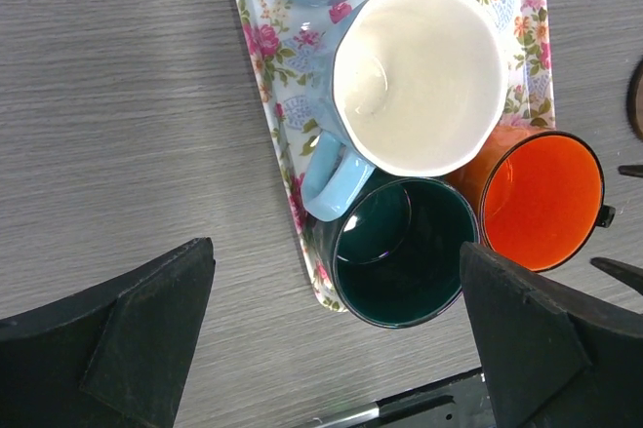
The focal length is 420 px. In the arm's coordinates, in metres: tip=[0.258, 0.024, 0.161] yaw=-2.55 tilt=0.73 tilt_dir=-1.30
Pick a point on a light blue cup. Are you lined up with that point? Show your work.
Light blue cup: at (407, 91)
Where the gripper would land if it went straight down: (303, 210)
Offset right in the image ≈ 0.073 m
Offset up in the image ≈ 0.060 m
Image right, in the arm's axes = (cos(yaw), sin(yaw)) = (cos(-2.55), sin(-2.55)) = (-0.830, -0.558)
Image up, in the arm's axes = (-sin(yaw), cos(yaw)) = (0.558, -0.830)
Move = offset right · image right + offset up · image up = 0.073 · (-0.830, -0.558) + 0.060 · (0.558, -0.830) = (-0.027, -0.091) m
New position = tip + move = (0.258, 0.024) + (-0.027, -0.091) = (0.231, -0.067) m
Distance to move = √((-0.027)² + (-0.091)²) = 0.095 m
Lined up (within 0.02 m)? 0.095 ≥ 0.02, so no
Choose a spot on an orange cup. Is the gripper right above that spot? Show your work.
Orange cup: at (530, 183)
Where the gripper would land if it went straight down: (303, 210)
Offset right in the image ≈ 0.173 m
Offset up in the image ≈ -0.001 m
Image right, in the arm's axes = (cos(yaw), sin(yaw)) = (cos(-2.55), sin(-2.55)) = (-0.830, -0.558)
Image up, in the arm's axes = (-sin(yaw), cos(yaw)) = (0.558, -0.830)
Move = offset right · image right + offset up · image up = 0.173 · (-0.830, -0.558) + (-0.001) · (0.558, -0.830) = (-0.144, -0.096) m
New position = tip + move = (0.258, 0.024) + (-0.144, -0.096) = (0.114, -0.072) m
Distance to move = √((-0.144)² + (-0.096)²) = 0.173 m
Lined up (within 0.02 m)? 0.173 ≥ 0.02, so no
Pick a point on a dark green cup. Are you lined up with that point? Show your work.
Dark green cup: at (389, 245)
Where the gripper would land if it went straight down: (303, 210)
Offset right in the image ≈ 0.079 m
Offset up in the image ≈ -0.049 m
Image right, in the arm's axes = (cos(yaw), sin(yaw)) = (cos(-2.55), sin(-2.55)) = (-0.830, -0.558)
Image up, in the arm's axes = (-sin(yaw), cos(yaw)) = (0.558, -0.830)
Move = offset right · image right + offset up · image up = 0.079 · (-0.830, -0.558) + (-0.049) · (0.558, -0.830) = (-0.093, -0.003) m
New position = tip + move = (0.258, 0.024) + (-0.093, -0.003) = (0.165, 0.021) m
Distance to move = √((-0.093)² + (-0.003)²) = 0.093 m
Lined up (within 0.02 m)? 0.093 ≥ 0.02, so no
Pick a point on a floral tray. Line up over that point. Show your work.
Floral tray: at (283, 25)
Where the gripper would land if it went straight down: (303, 210)
Offset right in the image ≈ 0.004 m
Offset up in the image ≈ 0.102 m
Image right, in the arm's axes = (cos(yaw), sin(yaw)) = (cos(-2.55), sin(-2.55)) = (-0.830, -0.558)
Image up, in the arm's axes = (-sin(yaw), cos(yaw)) = (0.558, -0.830)
Move = offset right · image right + offset up · image up = 0.004 · (-0.830, -0.558) + 0.102 · (0.558, -0.830) = (0.054, -0.087) m
New position = tip + move = (0.258, 0.024) + (0.054, -0.087) = (0.312, -0.063) m
Distance to move = √(0.054² + (-0.087)²) = 0.102 m
Lined up before the move (within 0.02 m)? 0.102 ≥ 0.02, so no
